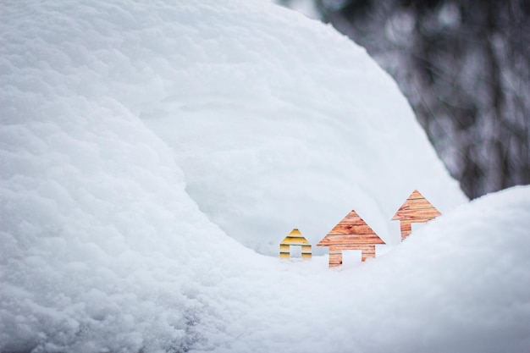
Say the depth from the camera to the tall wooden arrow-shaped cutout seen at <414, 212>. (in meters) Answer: 0.519
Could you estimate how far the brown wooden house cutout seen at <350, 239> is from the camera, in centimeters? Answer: 50.2
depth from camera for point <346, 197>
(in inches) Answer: 22.4
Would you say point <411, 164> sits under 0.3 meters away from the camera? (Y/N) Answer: N
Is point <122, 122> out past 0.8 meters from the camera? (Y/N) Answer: N
